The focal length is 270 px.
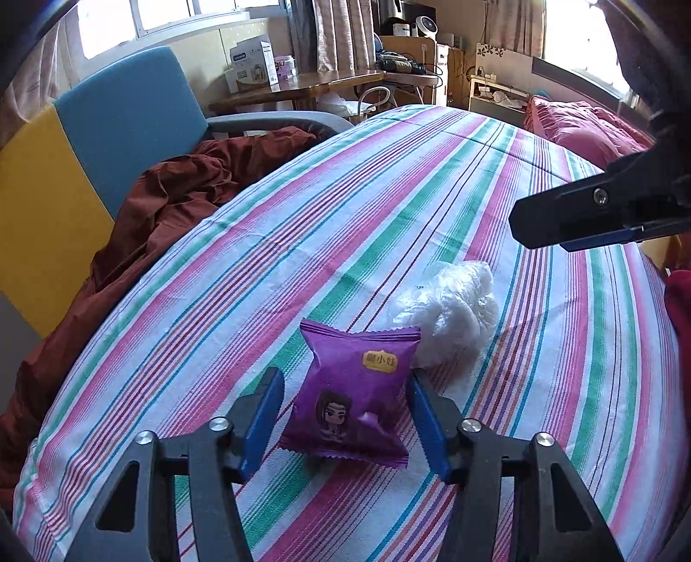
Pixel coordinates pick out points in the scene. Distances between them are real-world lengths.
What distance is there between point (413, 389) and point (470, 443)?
38 mm

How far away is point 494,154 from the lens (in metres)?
0.29

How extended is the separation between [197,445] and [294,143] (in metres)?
0.48

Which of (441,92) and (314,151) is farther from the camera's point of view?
(441,92)

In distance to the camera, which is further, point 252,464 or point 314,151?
point 314,151

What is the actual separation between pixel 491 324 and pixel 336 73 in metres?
1.36

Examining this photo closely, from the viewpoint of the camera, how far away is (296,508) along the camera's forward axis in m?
0.10

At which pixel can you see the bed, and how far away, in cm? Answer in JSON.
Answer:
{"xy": [388, 194], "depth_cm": 23.0}

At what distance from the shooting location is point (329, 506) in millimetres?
97

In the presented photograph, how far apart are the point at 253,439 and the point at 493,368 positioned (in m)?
0.13

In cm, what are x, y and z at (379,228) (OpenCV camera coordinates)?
(2.9, -5.6, 20.2)

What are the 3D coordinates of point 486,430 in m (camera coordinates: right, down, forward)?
(0.046, 0.042, 0.069)

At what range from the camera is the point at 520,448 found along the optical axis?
0.06 meters

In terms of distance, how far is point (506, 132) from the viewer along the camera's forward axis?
0.36m

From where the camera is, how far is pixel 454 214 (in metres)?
0.21

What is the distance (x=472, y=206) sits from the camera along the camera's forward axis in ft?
0.70

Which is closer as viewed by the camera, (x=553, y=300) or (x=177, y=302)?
(x=553, y=300)

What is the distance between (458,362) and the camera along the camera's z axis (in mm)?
134
